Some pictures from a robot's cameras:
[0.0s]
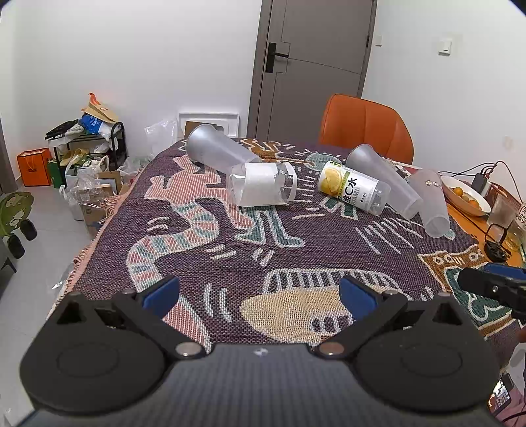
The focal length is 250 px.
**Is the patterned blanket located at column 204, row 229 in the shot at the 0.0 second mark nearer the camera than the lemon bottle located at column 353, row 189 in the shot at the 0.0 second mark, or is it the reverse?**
the patterned blanket

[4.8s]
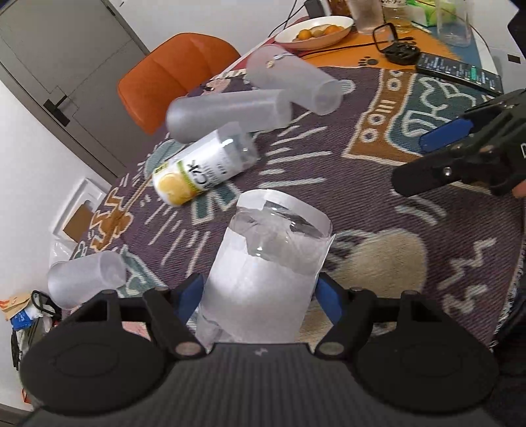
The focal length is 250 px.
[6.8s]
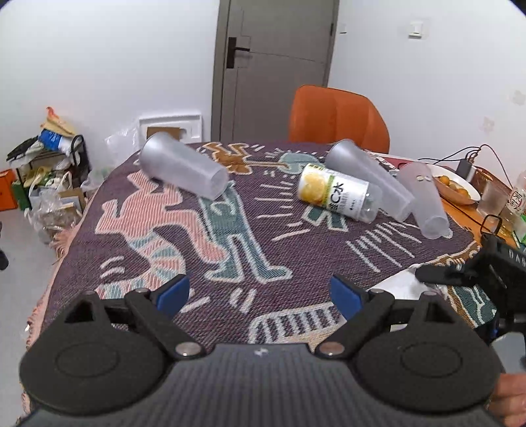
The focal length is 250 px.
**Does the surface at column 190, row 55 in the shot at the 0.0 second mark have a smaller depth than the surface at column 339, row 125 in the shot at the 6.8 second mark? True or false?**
false

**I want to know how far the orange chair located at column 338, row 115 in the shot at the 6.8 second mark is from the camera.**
894 mm

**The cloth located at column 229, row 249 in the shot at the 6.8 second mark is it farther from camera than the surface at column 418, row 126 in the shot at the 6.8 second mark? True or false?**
false

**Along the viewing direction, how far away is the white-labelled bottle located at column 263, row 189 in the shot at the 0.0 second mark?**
361 mm

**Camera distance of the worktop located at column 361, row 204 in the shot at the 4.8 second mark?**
217 mm

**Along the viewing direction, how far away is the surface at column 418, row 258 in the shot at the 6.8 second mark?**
308 mm

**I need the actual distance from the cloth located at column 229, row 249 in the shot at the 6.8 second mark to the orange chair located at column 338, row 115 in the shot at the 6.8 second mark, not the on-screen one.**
834 mm

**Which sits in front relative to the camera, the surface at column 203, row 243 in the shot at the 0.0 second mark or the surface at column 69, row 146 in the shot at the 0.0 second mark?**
the surface at column 203, row 243 in the shot at the 0.0 second mark

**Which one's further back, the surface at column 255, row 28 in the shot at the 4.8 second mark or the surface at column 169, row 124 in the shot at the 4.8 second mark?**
the surface at column 255, row 28 in the shot at the 4.8 second mark

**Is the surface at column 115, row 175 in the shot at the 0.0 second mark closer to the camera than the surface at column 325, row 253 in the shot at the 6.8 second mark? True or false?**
false

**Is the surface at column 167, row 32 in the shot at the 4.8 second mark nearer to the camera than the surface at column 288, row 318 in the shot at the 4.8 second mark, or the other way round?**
the surface at column 288, row 318 in the shot at the 4.8 second mark

